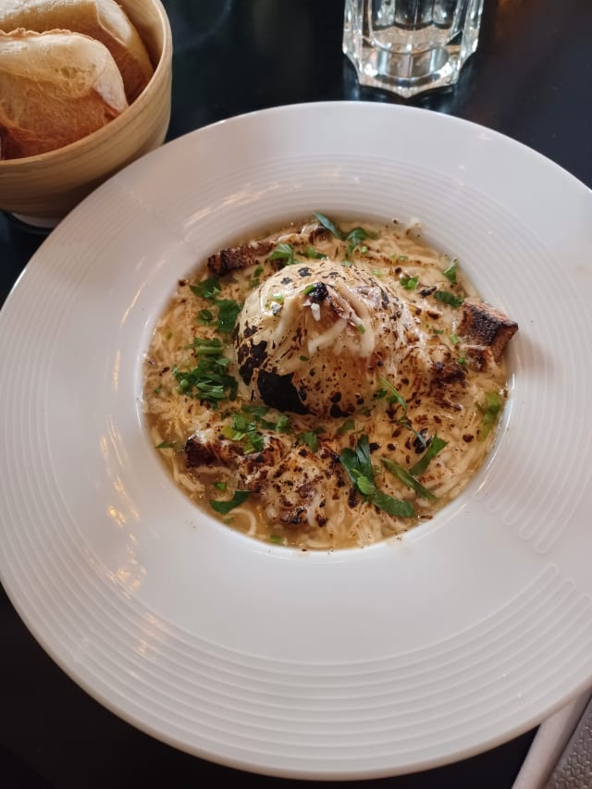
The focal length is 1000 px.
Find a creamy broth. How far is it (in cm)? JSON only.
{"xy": [324, 384], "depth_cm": 39.5}
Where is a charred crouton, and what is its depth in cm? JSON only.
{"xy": [486, 326], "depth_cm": 39.6}
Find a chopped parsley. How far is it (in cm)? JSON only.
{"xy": [367, 480], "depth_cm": 37.9}
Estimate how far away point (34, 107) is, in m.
0.41
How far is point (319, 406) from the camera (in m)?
0.40
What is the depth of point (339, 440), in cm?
39.4
